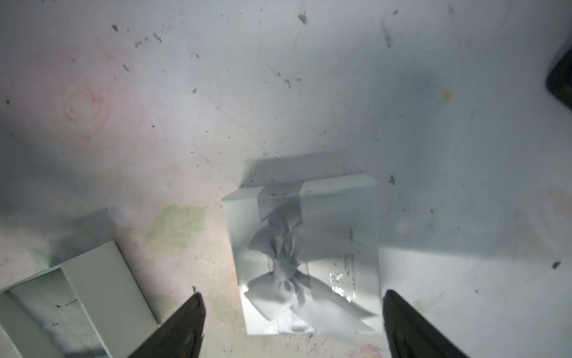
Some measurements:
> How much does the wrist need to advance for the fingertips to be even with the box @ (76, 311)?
24 mm
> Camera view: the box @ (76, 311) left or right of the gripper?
left
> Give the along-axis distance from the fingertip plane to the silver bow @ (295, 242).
17 mm
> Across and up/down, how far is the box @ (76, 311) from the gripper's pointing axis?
left: 148 mm, down: 46 mm
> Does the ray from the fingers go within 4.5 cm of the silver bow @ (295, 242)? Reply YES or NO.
YES
